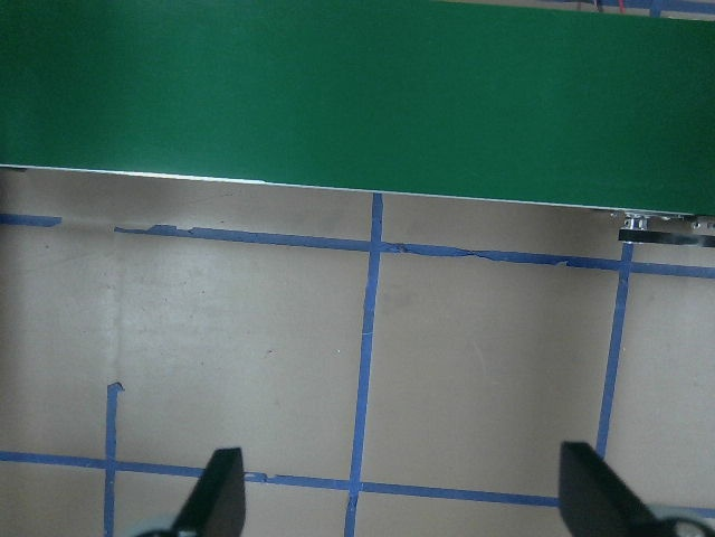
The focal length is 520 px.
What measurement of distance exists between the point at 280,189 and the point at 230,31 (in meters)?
0.144

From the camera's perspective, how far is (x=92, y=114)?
0.418m

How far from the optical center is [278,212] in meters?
0.499

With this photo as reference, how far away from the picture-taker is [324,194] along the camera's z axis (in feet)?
1.627

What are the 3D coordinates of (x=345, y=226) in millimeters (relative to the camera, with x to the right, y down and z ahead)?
(-16, -40, 499)

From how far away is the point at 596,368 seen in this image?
0.509m

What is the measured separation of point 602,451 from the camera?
0.518 metres

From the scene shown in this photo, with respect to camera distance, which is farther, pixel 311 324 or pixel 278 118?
pixel 311 324

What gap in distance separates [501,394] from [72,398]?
43.3cm

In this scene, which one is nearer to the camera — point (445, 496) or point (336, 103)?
point (336, 103)

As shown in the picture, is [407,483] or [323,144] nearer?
[323,144]

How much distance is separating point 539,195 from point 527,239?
0.087m

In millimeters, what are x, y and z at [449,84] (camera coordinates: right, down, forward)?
(69, -145, 410)

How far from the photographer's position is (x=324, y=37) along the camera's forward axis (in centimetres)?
40.8

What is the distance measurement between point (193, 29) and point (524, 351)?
41.2 cm

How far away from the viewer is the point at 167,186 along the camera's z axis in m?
0.498

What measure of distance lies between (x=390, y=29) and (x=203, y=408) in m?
0.394

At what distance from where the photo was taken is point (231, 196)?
498mm

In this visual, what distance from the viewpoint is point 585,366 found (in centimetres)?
50.9

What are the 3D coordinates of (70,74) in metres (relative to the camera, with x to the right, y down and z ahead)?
(-0.235, -0.156, 0.416)

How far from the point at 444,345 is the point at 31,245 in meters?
0.418
